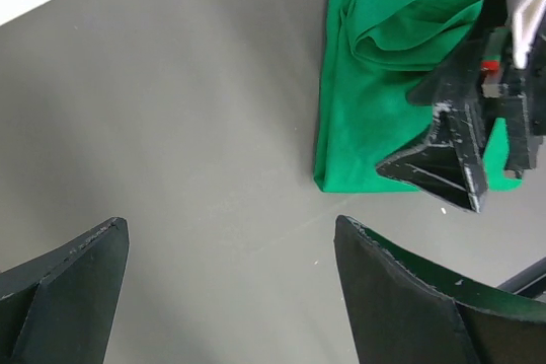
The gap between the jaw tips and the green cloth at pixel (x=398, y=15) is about 28.0 cm.
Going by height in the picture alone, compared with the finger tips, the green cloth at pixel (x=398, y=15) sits higher.
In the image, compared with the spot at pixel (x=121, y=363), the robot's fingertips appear higher.
